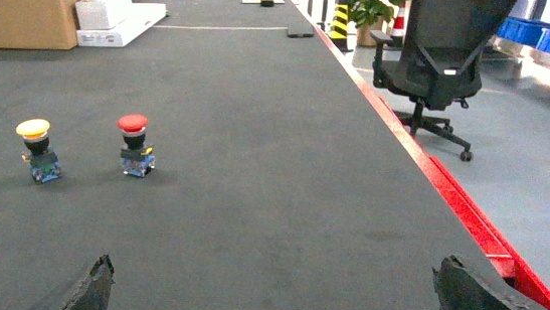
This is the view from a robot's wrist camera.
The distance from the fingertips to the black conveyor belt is 350 mm.
